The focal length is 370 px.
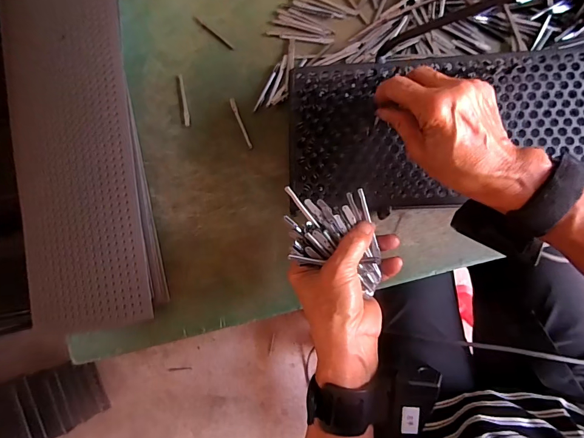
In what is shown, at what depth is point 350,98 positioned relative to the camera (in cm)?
35.3

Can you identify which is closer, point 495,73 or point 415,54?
point 495,73

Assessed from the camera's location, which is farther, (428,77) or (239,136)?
(239,136)

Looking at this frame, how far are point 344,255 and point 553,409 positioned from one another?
26.3cm

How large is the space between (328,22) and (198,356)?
0.885 meters

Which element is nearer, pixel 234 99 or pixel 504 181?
pixel 504 181

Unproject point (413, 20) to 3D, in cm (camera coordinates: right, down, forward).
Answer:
(14.0, -22.9, 42.7)

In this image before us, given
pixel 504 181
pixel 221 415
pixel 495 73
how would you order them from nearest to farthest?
pixel 504 181, pixel 495 73, pixel 221 415

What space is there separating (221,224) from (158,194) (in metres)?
0.091

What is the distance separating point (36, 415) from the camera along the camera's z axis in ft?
2.638

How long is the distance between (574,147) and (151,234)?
1.440 ft

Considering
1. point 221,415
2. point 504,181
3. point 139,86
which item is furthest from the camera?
point 221,415

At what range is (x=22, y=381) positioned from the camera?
78.9 centimetres

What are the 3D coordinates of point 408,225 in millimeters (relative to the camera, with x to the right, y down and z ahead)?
(128, 7, 409)

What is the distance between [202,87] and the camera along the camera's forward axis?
0.459 meters

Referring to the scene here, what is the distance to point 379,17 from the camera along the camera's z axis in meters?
0.438

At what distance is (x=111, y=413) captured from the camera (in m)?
1.001

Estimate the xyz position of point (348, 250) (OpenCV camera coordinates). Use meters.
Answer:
(0.044, 0.024, 0.288)

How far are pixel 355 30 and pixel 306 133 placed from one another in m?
0.177

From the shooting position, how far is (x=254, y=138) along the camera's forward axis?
1.454ft

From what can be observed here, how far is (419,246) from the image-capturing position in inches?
15.99

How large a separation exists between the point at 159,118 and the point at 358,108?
0.254 meters

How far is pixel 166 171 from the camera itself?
45.6cm
